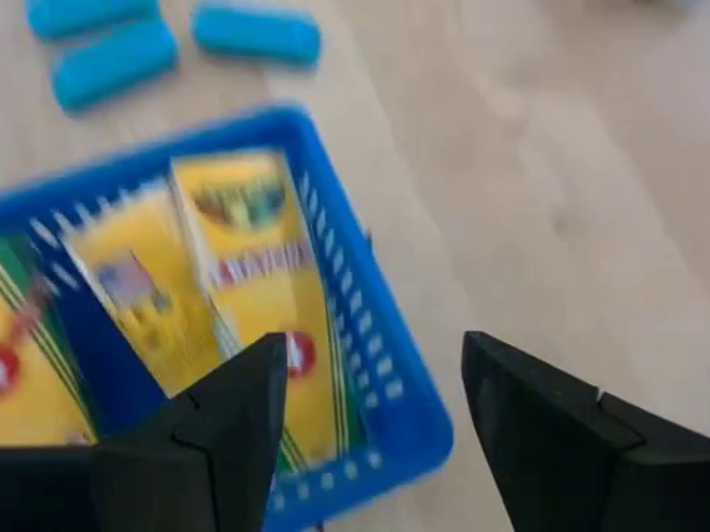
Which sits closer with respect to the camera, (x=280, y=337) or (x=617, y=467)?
(x=617, y=467)

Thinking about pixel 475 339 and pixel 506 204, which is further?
pixel 506 204

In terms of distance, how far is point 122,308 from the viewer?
0.466ft

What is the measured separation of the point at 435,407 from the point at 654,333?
11.8 centimetres

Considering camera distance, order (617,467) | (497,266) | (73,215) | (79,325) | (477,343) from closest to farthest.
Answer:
(617,467) < (477,343) < (73,215) < (79,325) < (497,266)

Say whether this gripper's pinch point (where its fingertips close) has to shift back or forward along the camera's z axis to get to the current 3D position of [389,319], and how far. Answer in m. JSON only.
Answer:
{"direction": "forward", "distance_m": 0.020}

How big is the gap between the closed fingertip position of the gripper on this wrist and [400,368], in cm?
2.5

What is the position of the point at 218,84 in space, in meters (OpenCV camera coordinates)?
(-0.065, -0.085, 0.222)

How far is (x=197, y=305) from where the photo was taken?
14.7 cm

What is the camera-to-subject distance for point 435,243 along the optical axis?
0.201 m

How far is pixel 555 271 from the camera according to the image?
200 mm

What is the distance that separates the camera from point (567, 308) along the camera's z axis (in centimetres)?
19.5

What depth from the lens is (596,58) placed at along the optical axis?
9.43 inches

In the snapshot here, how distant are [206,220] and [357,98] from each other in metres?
0.112

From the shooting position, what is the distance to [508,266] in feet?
0.653

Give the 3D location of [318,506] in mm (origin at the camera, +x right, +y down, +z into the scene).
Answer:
(-10, 63, 125)

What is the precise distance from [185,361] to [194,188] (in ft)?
0.176

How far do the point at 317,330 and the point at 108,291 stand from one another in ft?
0.212

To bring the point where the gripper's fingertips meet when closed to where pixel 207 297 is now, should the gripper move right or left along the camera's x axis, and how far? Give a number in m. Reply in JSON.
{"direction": "left", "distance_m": 0.049}

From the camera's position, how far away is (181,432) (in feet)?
0.198

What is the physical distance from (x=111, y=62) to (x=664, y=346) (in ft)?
0.855

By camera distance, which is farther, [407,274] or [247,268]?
[407,274]

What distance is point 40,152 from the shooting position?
0.671 ft

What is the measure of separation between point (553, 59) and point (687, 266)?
0.372ft

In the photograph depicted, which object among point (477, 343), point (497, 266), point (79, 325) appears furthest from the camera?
point (497, 266)

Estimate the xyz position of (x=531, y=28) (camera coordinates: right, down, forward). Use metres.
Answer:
(0.088, -0.118, 0.244)

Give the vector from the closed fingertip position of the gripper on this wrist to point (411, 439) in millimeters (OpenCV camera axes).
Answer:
(11, 29, 24)
